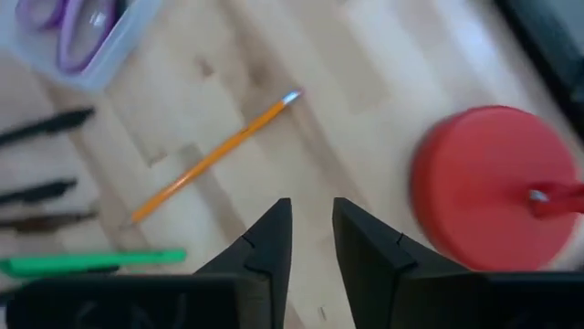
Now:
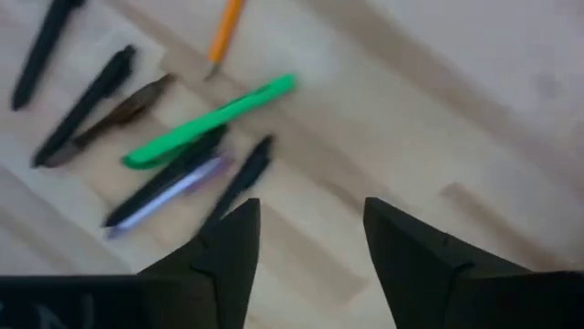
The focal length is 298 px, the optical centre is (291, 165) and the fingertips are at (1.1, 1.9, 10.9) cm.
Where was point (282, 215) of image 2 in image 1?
out of view
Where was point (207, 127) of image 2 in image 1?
[99, 264]
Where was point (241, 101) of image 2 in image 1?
[139, 256]
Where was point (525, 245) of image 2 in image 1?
out of view
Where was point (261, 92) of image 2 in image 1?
[157, 256]
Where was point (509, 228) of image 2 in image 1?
out of view
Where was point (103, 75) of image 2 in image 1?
[36, 188]
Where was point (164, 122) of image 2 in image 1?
[65, 244]
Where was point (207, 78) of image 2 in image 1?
[123, 227]
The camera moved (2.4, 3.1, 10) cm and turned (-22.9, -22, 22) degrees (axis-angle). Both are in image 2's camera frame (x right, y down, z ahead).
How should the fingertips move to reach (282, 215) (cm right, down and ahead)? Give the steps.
Same point in image 1: out of view, so can't triangulate
Estimated depth ~ 21.0 cm
Right of the camera = (x - centre x) * depth / focal length = (282 - 291) * 21.0 / 298 = -0.6 cm
Down from the camera = (y - centre y) * depth / focal length = (215 - 165) * 21.0 / 298 = 3.5 cm
From the fingertips = (right, down, depth) - fingertips = (-0.6, 3.5, 21.0) - (1.1, 1.9, 10.9) = (-1.7, 1.6, 10.1) cm
Between the fingers? no
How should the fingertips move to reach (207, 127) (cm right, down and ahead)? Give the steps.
Same point in image 1: (99, 264)
Lens distortion: small
Corrected for the turn = (99, 264) rotated by (22.9, 22, -22) degrees = (260, 171)
Parallax in x = 260 - 207 = 53 px
Pixels from centre = 260 - 291 = -31 px
Depth = (focal length * move right - pixels from centre * move ahead) / parallax = (298 * 2.4 - (-31) * 10) / 53 = (715.2 - (-310)) / 53 = 1025.2 / 53 = 19.3 cm
Right of the camera = (x - centre x) * depth / focal length = (207 - 291) * 19.3 / 298 = -5.4 cm
Down from the camera = (y - centre y) * depth / focal length = (127 - 165) * 19.3 / 298 = -2.5 cm
From the fingertips = (right, down, depth) - fingertips = (-5.4, -2.5, 19.3) - (1.1, 1.9, 10.9) = (-6.5, -4.4, 8.4) cm
Between the fingers? no
